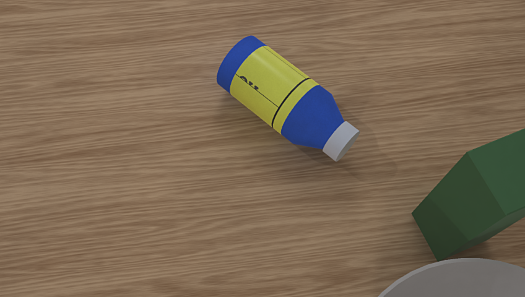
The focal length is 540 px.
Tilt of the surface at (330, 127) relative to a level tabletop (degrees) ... 29
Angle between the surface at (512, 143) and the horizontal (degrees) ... 0
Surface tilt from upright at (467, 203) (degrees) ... 0
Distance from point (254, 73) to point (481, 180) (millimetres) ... 189
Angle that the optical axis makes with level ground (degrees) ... 67
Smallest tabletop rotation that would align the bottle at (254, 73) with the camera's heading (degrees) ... 50
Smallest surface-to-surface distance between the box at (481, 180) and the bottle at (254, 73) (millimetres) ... 69
